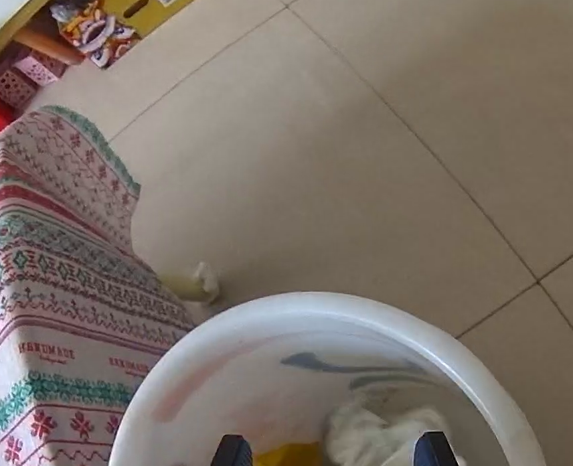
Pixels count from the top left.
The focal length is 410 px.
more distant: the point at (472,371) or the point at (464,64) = The point at (464,64)
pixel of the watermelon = Not in this picture
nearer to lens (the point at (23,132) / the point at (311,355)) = The point at (311,355)
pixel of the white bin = (333,304)
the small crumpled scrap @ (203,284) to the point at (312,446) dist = 286 mm
